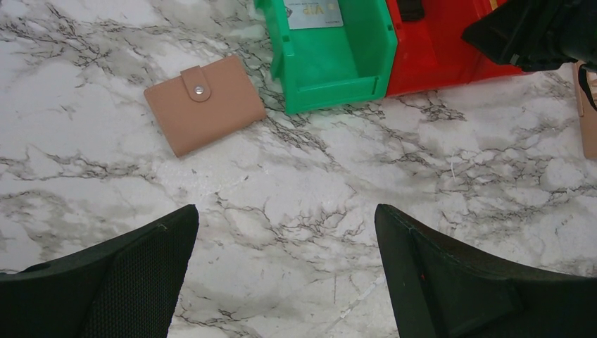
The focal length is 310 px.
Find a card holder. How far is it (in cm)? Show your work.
Location: (205, 103)
Edge pixels: (159, 124), (250, 82)
Span in pixels = √((250 - 159)² + (124 - 82)²) = 100 px
Actual span ≈ 10.2 cm
Depth = focal length · actual span / span in pixels = 310 · 10.2 / 100 = 31.6 cm
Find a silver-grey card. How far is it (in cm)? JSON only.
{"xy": [322, 17], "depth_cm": 38.4}
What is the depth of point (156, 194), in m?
0.311
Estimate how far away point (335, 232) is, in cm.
34.8
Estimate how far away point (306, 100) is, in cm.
32.1
